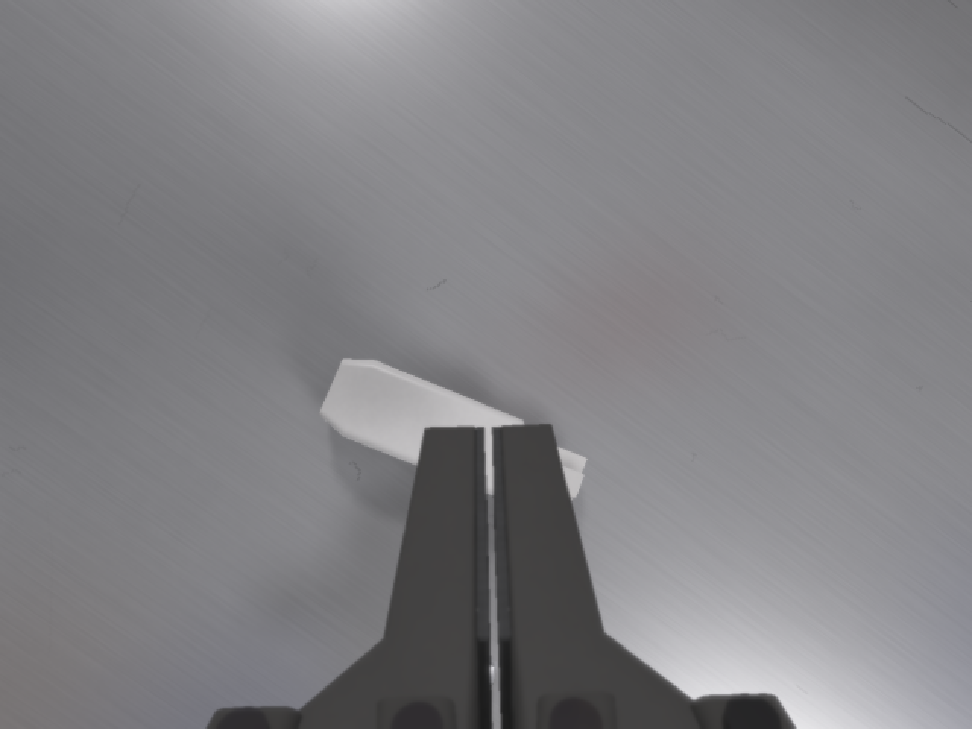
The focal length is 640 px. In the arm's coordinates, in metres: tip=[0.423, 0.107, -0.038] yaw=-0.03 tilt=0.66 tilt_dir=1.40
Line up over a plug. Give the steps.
Plug: pixel (410, 406)
Spot straight below the gripper: (474, 465)
Offset right in the picture ≈ -0.011 m
Offset up in the picture ≈ 0.012 m
Picture right, in the arm's axes = (cos(yaw), sin(yaw)) = (cos(-0.03), sin(-0.03)) = (1.000, -0.030)
Picture up, in the arm's axes = (-sin(yaw), cos(yaw)) = (0.030, 1.000)
Move = offset right × picture right + offset up × picture up = -0.011 × (1.000, -0.030) + 0.012 × (0.030, 1.000) = (-0.011, 0.012) m
Target = tip + move = (0.423, 0.107) + (-0.011, 0.012) = (0.412, 0.119) m
Length of the move = √((-0.011)² + 0.012²) = 0.016 m
Already lined up (within 0.02 m)? 0.016 < 0.02, so yes
